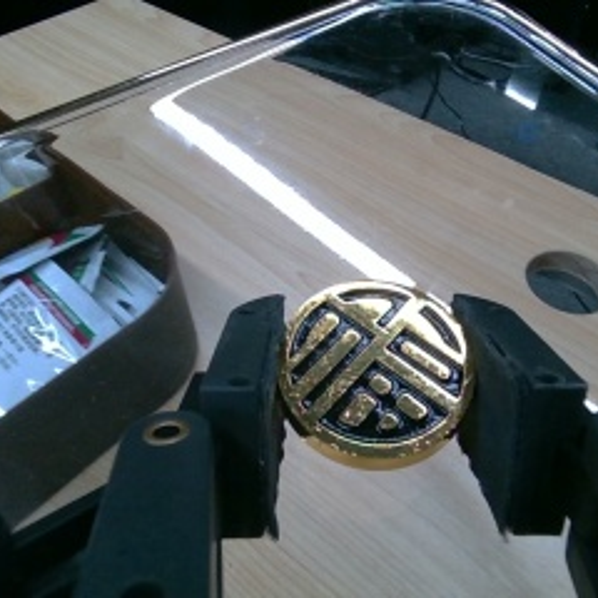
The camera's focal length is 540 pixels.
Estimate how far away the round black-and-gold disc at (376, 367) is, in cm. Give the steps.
Physical span ≈ 3.1 cm
Endpoints: (376, 282), (376, 467)
Span in pixels = 467 - 282 = 185 px
Distance from the camera = focal length * physical span / span in pixels = 540 * 3.1 / 185 = 9.0 cm
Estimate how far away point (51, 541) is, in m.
0.061
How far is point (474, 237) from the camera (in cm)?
33.9
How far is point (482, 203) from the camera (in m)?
0.360
